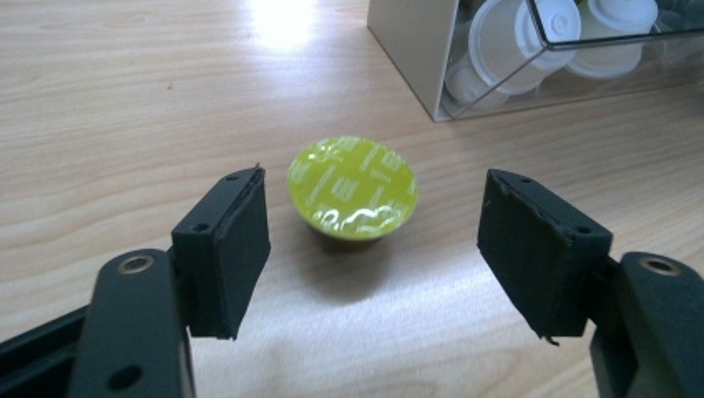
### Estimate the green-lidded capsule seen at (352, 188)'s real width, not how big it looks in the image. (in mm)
51mm

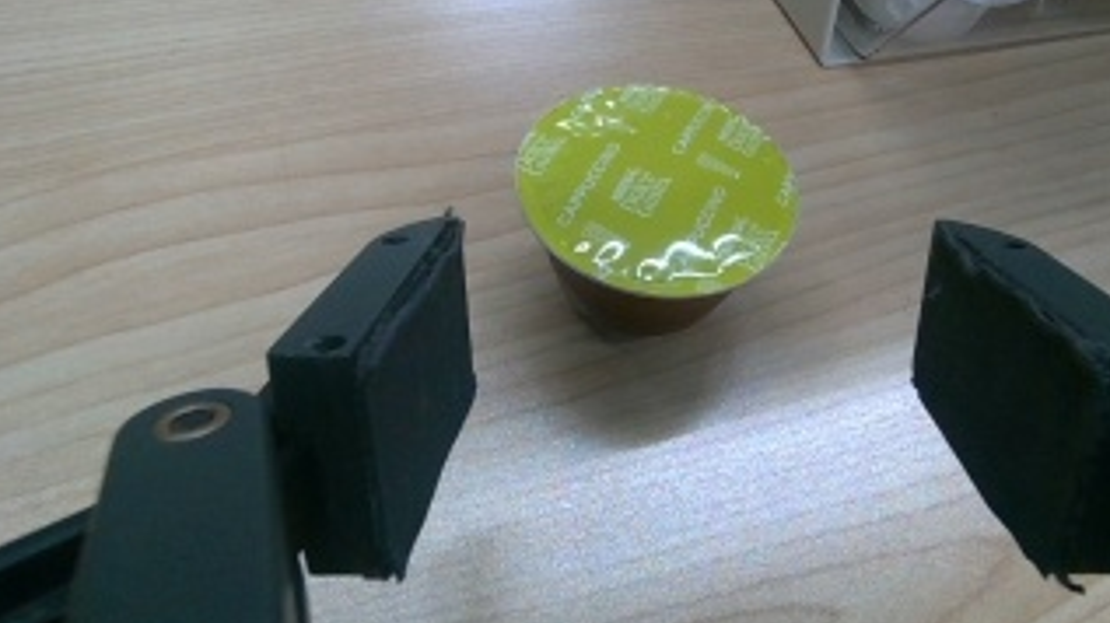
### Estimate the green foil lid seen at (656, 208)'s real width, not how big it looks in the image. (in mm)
52mm

